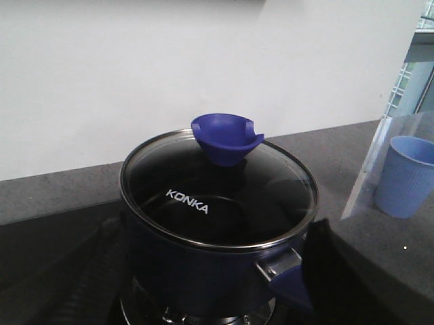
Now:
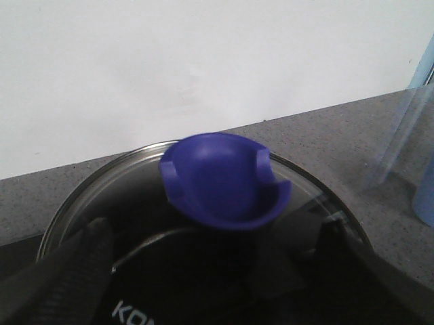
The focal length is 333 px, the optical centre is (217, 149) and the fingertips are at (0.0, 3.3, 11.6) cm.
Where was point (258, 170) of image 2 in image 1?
[246, 131]
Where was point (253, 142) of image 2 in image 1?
[244, 117]
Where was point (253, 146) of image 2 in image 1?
[244, 120]
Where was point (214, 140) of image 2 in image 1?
[222, 116]
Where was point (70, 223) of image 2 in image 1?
[131, 170]
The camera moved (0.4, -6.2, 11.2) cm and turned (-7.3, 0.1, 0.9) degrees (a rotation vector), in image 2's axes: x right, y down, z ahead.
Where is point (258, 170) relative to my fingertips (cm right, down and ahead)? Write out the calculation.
In image 1: (246, 131)
Lens distortion: small
With the camera's turn undone = (246, 131) rotated by (7.3, -0.1, -0.9) degrees = (245, 87)
Disparity in y = 87 - 170 = -83 px
Pixels from centre = 87 - 149 = -62 px
Depth = (focal length * move down - pixels from centre * move ahead) / disparity = (333 * (-6.2) - (-62) * 11.2) / (-83) = (-2064.6 - (-694.4)) / (-83) = -1370.2 / (-83) = 16.5 cm
Right of the camera = (x - centre x) * depth / focal length = (258 - 217) * 16.5 / 333 = 2.0 cm
Down from the camera = (y - centre y) * depth / focal length = (170 - 149) * 16.5 / 333 = 1.0 cm
From the fingertips = (right, down, depth) - fingertips = (2.0, 1.0, 16.5) - (0.0, 3.3, 11.6) = (2.0, -2.3, 4.9) cm
Between the fingers? no
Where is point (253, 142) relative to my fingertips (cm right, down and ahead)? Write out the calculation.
In image 1: (244, 117)
Lens distortion: small
With the camera's turn undone = (244, 117) rotated by (7.3, -0.1, -0.9) degrees = (243, 73)
Disparity in y = 73 - 142 = -69 px
Pixels from centre = 73 - 149 = -76 px
Depth = (focal length * move down - pixels from centre * move ahead) / disparity = (333 * (-6.2) - (-76) * 11.2) / (-69) = (-2064.6 - (-851.2)) / (-69) = -1213.4 / (-69) = 17.6 cm
Right of the camera = (x - centre x) * depth / focal length = (253 - 217) * 17.6 / 333 = 1.9 cm
Down from the camera = (y - centre y) * depth / focal length = (142 - 149) * 17.6 / 333 = -0.4 cm
From the fingertips = (right, down, depth) - fingertips = (1.9, -0.4, 17.6) - (0.0, 3.3, 11.6) = (1.9, -3.7, 6.0) cm
Between the fingers? no
